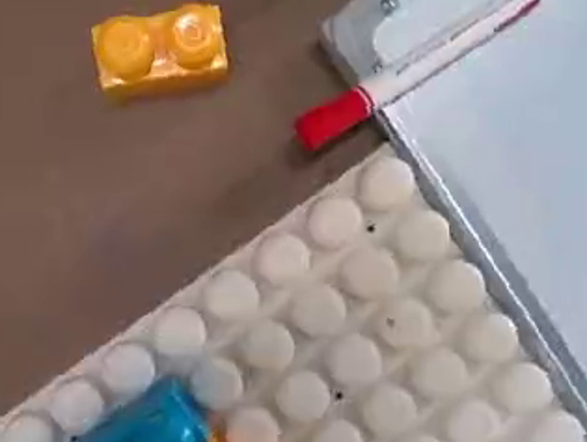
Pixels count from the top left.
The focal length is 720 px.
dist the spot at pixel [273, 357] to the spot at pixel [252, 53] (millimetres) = 161
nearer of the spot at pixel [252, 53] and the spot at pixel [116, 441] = spot at pixel [116, 441]
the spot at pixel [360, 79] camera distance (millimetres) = 370
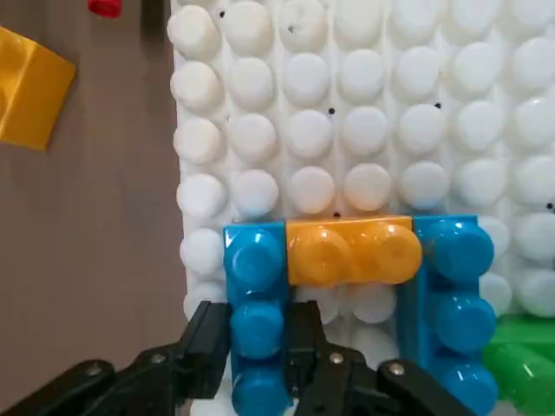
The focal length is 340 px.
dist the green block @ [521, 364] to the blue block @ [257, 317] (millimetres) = 124
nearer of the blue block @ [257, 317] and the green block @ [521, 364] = blue block
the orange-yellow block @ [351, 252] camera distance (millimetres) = 154
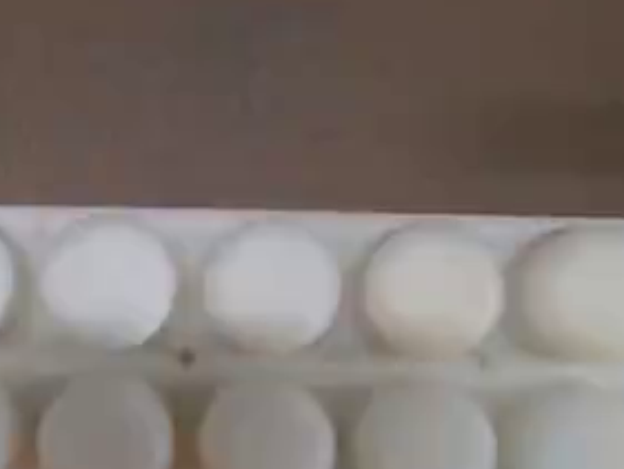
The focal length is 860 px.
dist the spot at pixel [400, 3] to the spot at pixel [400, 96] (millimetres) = 21
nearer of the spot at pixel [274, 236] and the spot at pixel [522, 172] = spot at pixel [274, 236]
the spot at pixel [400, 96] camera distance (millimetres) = 211
